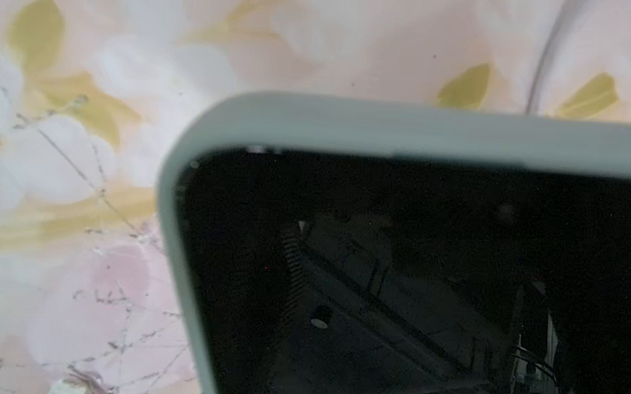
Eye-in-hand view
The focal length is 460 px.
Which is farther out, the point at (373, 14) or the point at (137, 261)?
That would be the point at (137, 261).

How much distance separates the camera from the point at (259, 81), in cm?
Looks like 13.6 cm.

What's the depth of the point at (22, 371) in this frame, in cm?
That's 18.2 cm.

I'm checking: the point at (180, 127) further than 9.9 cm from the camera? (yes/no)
Yes.

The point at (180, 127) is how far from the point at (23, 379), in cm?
They're about 10.1 cm apart.

